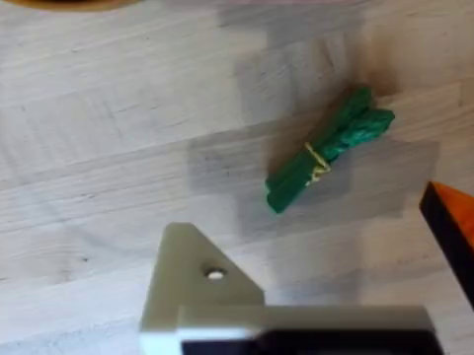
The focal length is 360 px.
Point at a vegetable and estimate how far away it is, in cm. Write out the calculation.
Location: (328, 149)
Endpoints: (266, 202), (374, 107)
Span in pixels = sqrt((374 - 266)^2 + (202 - 107)^2) = 144 px
True span: about 9.1 cm
Distance from the camera = focal length * true span / span in pixels = 360 * 9.1 / 144 = 22.8 cm
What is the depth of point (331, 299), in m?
0.307
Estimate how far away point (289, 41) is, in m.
0.230
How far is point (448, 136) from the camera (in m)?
0.257
